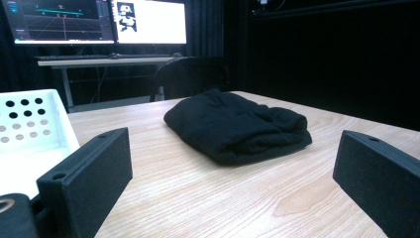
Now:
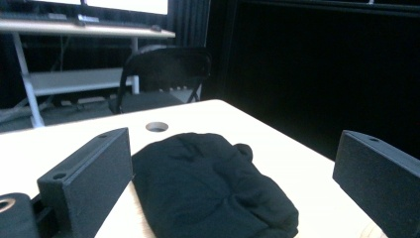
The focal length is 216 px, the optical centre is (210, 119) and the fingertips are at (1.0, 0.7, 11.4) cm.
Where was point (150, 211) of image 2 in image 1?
[185, 131]
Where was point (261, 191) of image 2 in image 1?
[274, 110]
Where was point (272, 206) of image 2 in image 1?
[284, 118]
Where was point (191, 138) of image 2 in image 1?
[215, 93]
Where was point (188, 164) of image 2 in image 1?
[214, 109]
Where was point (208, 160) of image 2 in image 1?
[230, 108]
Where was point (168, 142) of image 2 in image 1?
[197, 97]
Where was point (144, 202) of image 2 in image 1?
[180, 130]
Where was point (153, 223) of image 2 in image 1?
[188, 136]
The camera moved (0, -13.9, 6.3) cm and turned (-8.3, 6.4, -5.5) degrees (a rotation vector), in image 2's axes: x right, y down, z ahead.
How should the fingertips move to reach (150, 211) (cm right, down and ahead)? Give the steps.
Match in image 1: (185, 131)
Lens distortion: small
Without the rotation = (185, 131) rotated by (8.3, -6.4, 5.5) degrees = (160, 96)
Shift in y = 96 - 211 = -115 px
Pixels from centre = 96 - 119 = -23 px
Depth = (focal length × move down - pixels from centre × move ahead) / shift = (216 × (-13.9) - (-23) × 6.3) / (-115) = (-3002.4 - (-144.9)) / (-115) = -2857.5 / (-115) = 24.8 cm
Right of the camera = (x - centre x) × depth / focal length = (150 - 210) × 24.8 / 216 = -6.9 cm
Down from the camera = (y - centre y) × depth / focal length = (211 - 119) × 24.8 / 216 = 10.6 cm
Offset = (right, down, depth) - fingertips = (-6.9, 10.6, 24.8) - (1.0, 0.7, 11.4) = (-7.9, 9.9, 13.4) cm
Is that point where the fingertips would close? no
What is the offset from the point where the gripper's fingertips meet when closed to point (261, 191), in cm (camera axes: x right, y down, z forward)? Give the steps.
Match in image 1: (274, 110)
Lens distortion: small
Without the rotation = (274, 110) rotated by (8.3, -6.4, 5.5) degrees = (251, 84)
Shift in y = 84 - 191 = -107 px
Pixels from centre = 84 - 119 = -35 px
Depth = (focal length × move down - pixels from centre × move ahead) / shift = (216 × (-13.9) - (-35) × 6.3) / (-107) = (-3002.4 - (-220.5)) / (-107) = -2781.9 / (-107) = 26.0 cm
Right of the camera = (x - centre x) × depth / focal length = (261 - 210) × 26.0 / 216 = 6.1 cm
Down from the camera = (y - centre y) × depth / focal length = (191 - 119) × 26.0 / 216 = 8.7 cm
Offset = (right, down, depth) - fingertips = (6.1, 8.7, 26.0) - (1.0, 0.7, 11.4) = (5.1, 8.0, 14.6) cm
Is that point where the fingertips would close? no
